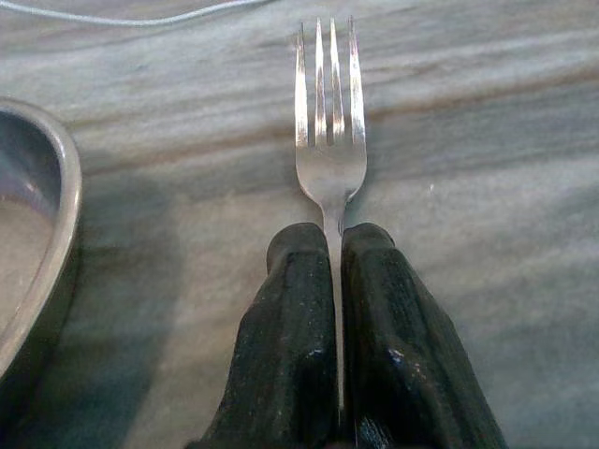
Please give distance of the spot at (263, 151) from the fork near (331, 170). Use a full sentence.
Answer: Measured point to point, the spot at (263, 151) and the fork near (331, 170) are 25mm apart.
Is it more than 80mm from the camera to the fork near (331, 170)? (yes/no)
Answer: yes
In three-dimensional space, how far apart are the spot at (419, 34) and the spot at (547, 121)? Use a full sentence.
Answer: The spot at (419, 34) and the spot at (547, 121) sit about 74mm from each other.
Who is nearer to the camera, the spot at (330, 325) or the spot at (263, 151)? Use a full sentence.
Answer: Between the spot at (330, 325) and the spot at (263, 151), the lens is nearest to the spot at (330, 325).
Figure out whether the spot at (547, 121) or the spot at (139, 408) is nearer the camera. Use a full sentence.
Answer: Comparing how far the spot at (139, 408) and the spot at (547, 121) are from the camera, the nearer is the spot at (139, 408).
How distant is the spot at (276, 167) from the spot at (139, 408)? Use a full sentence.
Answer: A string stretched from the spot at (139, 408) to the spot at (276, 167) would measure 79mm.
